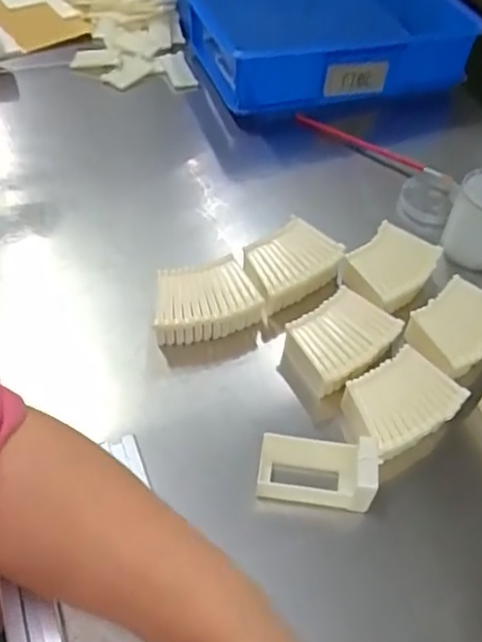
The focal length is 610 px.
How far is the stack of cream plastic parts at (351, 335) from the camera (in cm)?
63.3
